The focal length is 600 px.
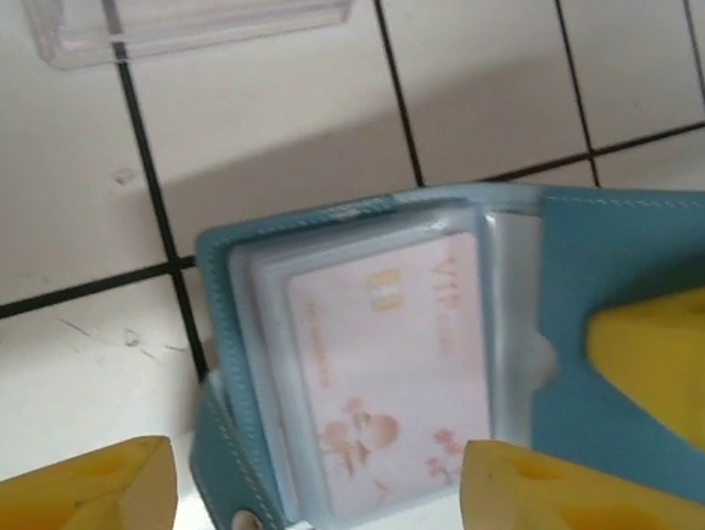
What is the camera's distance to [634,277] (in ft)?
0.521

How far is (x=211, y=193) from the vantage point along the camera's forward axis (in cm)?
18.9

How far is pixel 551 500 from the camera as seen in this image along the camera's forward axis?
72 mm

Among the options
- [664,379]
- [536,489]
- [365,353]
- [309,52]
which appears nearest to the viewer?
[536,489]

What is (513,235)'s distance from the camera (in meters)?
0.169

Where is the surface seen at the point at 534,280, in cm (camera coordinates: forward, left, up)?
(17.2, -5.1, -0.4)

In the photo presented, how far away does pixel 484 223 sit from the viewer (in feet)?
0.558

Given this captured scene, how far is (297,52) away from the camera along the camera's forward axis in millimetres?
206

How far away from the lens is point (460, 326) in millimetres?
177

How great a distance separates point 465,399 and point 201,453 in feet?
0.263

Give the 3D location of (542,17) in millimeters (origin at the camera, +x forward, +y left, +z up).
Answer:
(269, -84, 110)

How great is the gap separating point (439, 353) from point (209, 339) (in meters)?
0.071

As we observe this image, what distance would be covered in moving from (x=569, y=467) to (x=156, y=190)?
0.142m

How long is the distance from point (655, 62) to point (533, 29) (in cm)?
8.6

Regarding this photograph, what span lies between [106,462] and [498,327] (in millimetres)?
128

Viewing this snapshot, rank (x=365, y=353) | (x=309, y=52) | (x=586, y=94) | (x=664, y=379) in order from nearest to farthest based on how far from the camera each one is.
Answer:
(x=664, y=379) → (x=365, y=353) → (x=309, y=52) → (x=586, y=94)

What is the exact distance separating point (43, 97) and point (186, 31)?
0.164 ft

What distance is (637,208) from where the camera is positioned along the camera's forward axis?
15.3 cm

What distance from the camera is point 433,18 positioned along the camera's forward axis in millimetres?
237

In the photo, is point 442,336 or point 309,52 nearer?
point 442,336

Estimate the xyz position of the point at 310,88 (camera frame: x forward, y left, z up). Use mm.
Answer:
(209, 15, 62)

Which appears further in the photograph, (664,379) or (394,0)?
(394,0)
